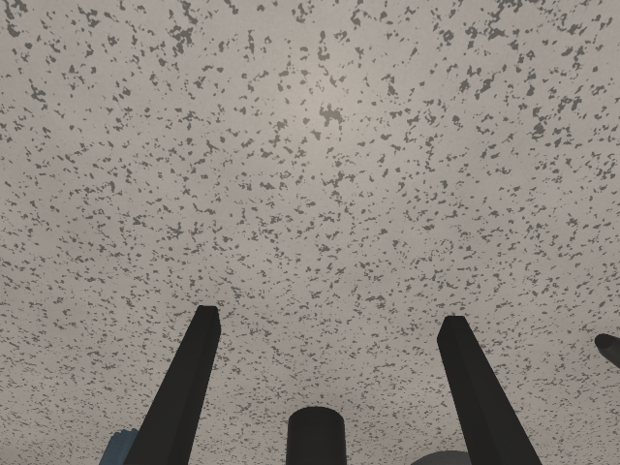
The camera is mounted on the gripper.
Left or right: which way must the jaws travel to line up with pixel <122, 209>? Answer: left
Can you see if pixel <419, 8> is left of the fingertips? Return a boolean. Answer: False
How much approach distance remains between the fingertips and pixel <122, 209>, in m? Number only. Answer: 0.007
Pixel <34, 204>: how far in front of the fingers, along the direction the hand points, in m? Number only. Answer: 0.007
